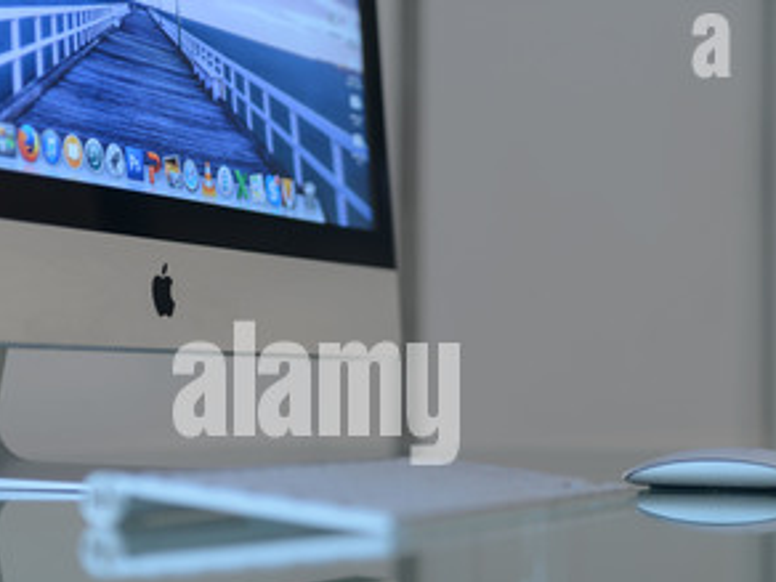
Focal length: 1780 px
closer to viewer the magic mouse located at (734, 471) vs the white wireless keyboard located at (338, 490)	The white wireless keyboard.
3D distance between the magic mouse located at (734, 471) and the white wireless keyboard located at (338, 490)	33.1 centimeters.
